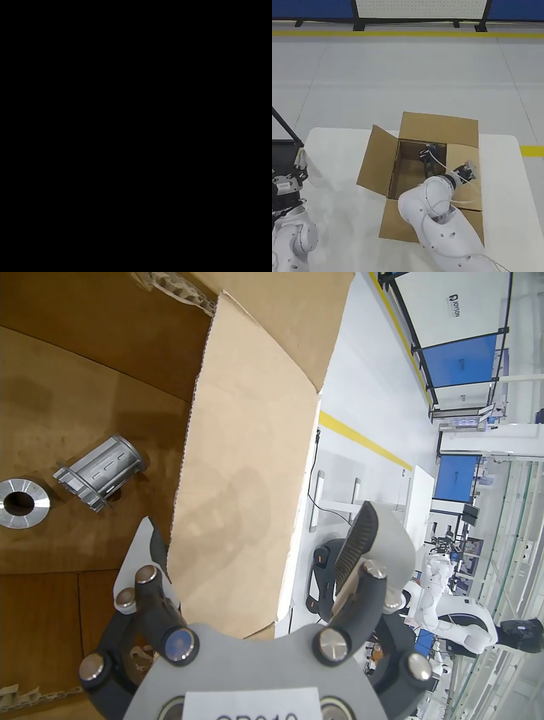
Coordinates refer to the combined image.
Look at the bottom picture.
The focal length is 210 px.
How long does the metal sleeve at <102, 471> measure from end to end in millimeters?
65 millimeters
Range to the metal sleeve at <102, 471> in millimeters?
188 millimeters
